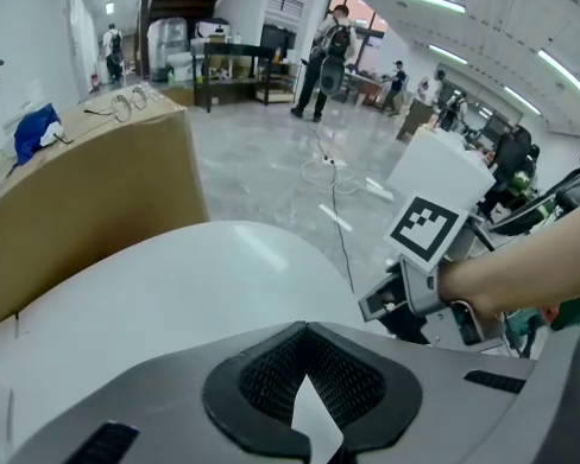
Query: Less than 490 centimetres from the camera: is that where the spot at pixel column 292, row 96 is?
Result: Yes.
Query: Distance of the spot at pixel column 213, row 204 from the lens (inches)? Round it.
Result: It's roughly 39 inches from the lens.
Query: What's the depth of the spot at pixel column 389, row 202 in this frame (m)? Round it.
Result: I'd say 1.30 metres.
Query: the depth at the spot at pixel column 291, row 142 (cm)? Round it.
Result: 166 centimetres.
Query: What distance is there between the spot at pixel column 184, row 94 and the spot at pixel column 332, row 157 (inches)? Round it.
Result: Just about 88 inches.
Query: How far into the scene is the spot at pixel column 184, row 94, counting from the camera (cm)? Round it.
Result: The spot at pixel column 184, row 94 sits about 196 centimetres away.
